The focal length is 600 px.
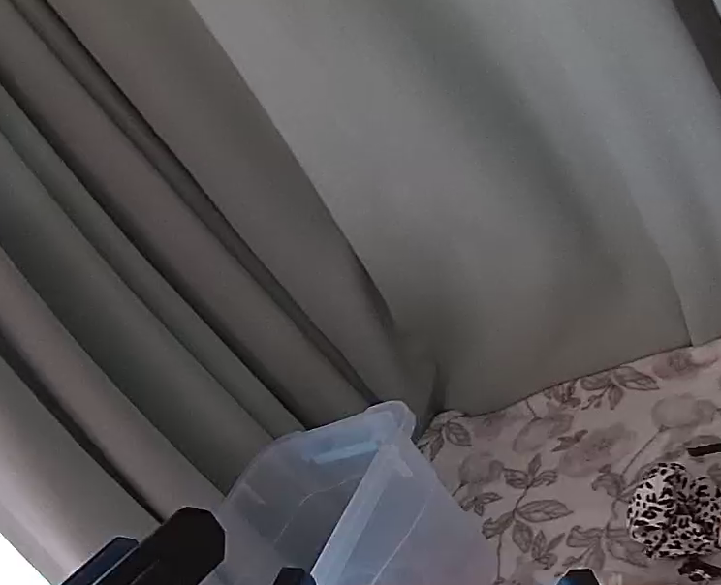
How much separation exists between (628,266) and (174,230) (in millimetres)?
436

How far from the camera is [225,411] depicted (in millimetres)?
574

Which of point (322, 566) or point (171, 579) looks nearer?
point (171, 579)

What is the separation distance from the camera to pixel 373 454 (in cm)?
46.4

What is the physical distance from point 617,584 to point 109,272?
499mm

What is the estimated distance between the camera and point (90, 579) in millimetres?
176

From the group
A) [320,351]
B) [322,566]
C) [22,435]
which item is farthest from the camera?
[320,351]

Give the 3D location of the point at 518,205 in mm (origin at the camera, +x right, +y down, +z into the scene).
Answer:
(128, -75, 480)

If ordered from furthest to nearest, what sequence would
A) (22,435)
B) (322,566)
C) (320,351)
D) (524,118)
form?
(320,351) > (524,118) > (22,435) > (322,566)

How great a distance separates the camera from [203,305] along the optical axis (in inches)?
24.42

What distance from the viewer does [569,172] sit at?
46.2 cm

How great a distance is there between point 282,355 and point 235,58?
32.1 centimetres

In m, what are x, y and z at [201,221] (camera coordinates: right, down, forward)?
(-0.164, -0.078, 0.602)

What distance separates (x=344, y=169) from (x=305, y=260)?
0.128 metres

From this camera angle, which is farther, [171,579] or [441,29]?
[441,29]

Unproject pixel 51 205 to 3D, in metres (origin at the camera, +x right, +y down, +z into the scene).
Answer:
(-0.289, -0.094, 0.506)

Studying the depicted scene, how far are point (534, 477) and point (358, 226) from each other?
282mm

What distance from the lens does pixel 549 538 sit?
43.2cm

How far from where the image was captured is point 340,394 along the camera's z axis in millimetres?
668

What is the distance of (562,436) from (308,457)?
0.785 feet

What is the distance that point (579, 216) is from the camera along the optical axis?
1.571 feet

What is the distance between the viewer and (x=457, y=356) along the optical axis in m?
0.631

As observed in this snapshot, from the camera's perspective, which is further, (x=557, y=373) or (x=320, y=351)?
(x=320, y=351)
